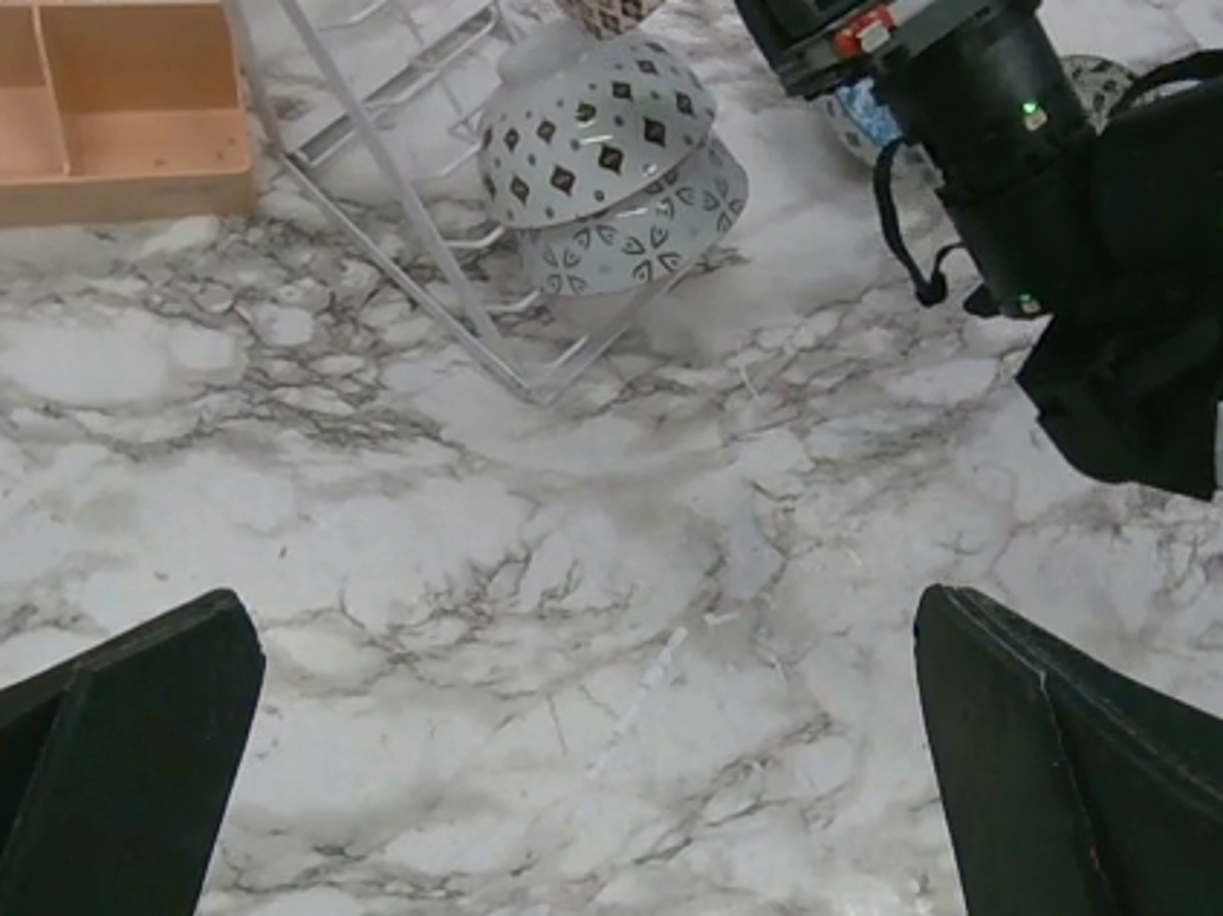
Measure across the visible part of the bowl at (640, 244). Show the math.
Real span ≈ 11.1 cm
Edge pixels: (532, 286), (747, 180)
Span in the image = √((747 - 532)² + (286 - 180)²) = 240 px
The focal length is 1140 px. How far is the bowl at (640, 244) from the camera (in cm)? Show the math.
Depth = focal length × real span / span in the image = 1140 × 11.1 / 240 = 52.7 cm
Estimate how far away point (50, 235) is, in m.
0.557
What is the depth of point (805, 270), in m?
0.662
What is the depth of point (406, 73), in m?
0.629
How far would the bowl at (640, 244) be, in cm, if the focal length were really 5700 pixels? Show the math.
Depth = focal length × real span / span in the image = 5700 × 11.1 / 240 = 263.6 cm
